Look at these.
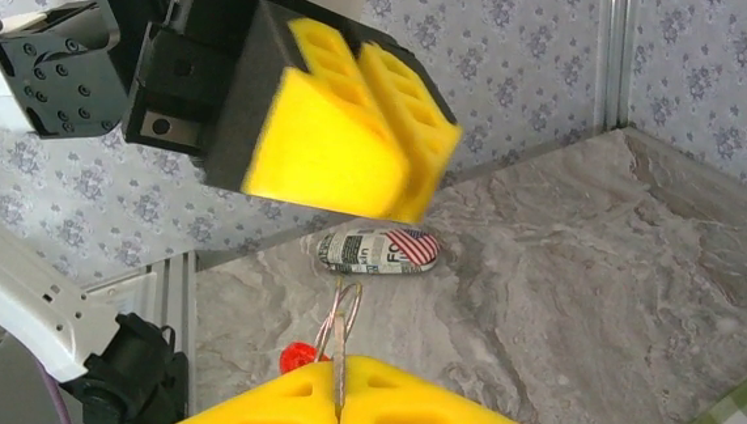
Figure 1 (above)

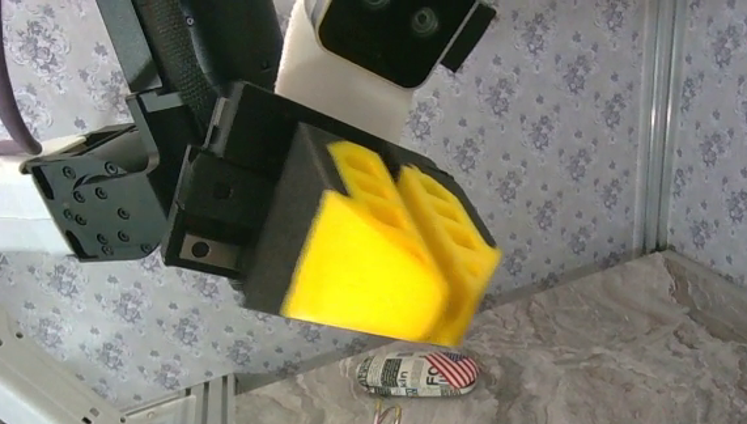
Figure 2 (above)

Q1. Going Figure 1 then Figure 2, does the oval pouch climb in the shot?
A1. no

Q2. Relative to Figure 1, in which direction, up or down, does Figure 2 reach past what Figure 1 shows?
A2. up

